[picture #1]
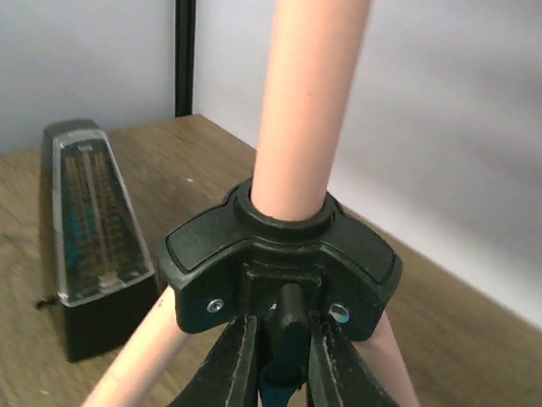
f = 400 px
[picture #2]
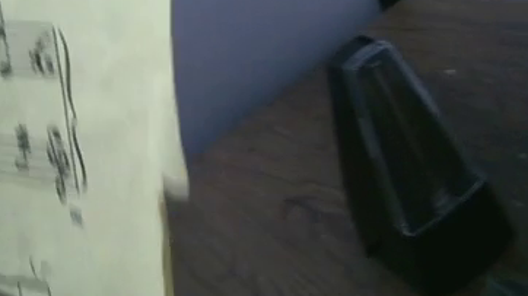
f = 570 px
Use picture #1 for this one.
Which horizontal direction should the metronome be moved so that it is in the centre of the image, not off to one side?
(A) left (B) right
B
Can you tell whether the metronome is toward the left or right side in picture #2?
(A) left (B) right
B
